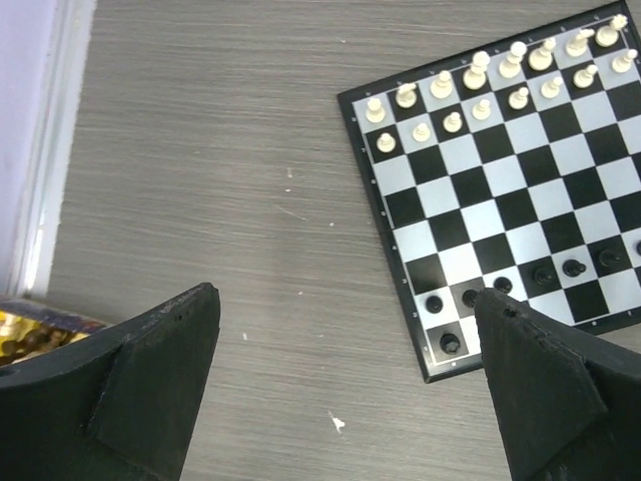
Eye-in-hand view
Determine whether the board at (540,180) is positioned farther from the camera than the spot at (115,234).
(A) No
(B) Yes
(A) No
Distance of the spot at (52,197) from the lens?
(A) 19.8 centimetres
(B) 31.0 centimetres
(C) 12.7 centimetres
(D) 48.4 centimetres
(D) 48.4 centimetres
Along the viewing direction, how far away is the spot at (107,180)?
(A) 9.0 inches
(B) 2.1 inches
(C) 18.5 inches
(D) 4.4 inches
(C) 18.5 inches
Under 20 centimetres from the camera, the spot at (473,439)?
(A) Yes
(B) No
(B) No
